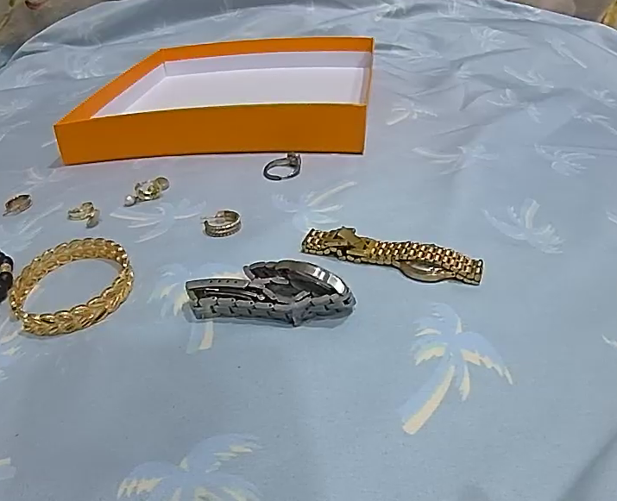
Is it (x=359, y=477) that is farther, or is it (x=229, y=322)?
(x=229, y=322)

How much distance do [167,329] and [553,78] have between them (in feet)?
1.481

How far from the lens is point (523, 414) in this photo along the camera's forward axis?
15.3cm

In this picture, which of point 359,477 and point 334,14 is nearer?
point 359,477

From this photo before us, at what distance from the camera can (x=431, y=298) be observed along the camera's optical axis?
0.668 feet

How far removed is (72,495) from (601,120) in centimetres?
46.3

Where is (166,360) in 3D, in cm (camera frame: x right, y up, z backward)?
(-5.0, -3.7, -17.9)

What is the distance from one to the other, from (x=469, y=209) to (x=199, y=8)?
46.6 cm

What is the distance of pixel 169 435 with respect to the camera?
151 millimetres

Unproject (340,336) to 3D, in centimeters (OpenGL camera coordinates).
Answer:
(1.1, -3.0, -18.6)

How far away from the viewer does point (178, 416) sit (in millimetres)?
157

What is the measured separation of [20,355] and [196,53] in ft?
1.274

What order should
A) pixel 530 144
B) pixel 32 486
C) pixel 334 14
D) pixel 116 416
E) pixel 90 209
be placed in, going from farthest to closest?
1. pixel 334 14
2. pixel 530 144
3. pixel 90 209
4. pixel 116 416
5. pixel 32 486

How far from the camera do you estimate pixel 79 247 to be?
0.238 m

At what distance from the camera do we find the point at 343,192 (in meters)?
0.279

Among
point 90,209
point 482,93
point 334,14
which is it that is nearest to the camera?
point 90,209

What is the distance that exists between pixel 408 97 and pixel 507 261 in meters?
0.231

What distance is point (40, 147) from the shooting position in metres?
0.391

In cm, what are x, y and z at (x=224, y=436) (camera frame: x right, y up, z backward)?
(-2.5, -5.4, -15.0)

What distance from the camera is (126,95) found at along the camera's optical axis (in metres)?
0.433

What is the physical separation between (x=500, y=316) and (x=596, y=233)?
0.319ft

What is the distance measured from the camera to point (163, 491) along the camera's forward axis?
13.4 centimetres
